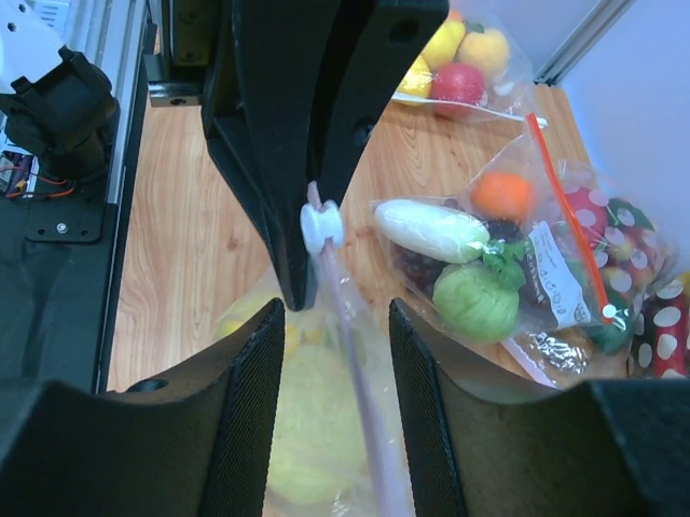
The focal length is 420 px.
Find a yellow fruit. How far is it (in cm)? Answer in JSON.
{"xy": [485, 51], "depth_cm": 61.9}
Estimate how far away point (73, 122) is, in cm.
36.9
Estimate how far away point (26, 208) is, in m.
0.441
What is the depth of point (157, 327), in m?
0.433
